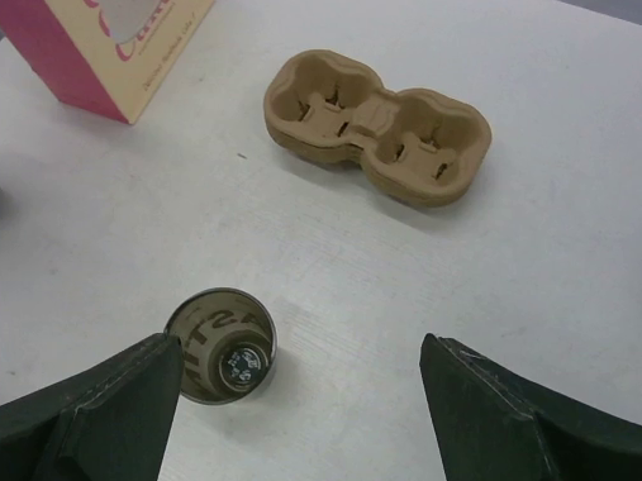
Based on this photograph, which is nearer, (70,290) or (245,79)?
(70,290)

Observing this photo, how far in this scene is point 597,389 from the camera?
0.425 meters

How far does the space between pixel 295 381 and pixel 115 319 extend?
0.189m

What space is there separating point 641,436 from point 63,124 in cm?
64.3

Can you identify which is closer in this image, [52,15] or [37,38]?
[52,15]

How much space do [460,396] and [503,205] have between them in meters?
0.420

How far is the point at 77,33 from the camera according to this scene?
461mm

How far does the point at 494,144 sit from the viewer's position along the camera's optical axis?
53.0 centimetres

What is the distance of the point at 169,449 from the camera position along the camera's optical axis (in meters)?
0.427

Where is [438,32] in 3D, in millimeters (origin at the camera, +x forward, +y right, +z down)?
(597, 138, -244)

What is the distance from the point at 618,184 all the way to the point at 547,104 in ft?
0.370

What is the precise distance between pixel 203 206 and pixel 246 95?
148mm

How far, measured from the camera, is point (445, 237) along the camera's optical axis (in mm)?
491

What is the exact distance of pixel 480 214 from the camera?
1.636 ft

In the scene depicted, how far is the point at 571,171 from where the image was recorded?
51.1cm

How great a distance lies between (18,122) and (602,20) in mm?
697

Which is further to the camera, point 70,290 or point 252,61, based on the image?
point 252,61

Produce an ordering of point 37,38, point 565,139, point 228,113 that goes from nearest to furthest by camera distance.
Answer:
point 37,38, point 565,139, point 228,113

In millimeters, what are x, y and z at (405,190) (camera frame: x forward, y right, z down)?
(452, 76, -44)

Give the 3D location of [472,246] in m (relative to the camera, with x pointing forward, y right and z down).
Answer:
(0.485, 0.146, 0.006)

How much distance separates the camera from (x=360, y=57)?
59.0 centimetres

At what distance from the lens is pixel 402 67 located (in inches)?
22.82

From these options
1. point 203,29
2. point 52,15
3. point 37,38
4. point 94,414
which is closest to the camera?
point 94,414
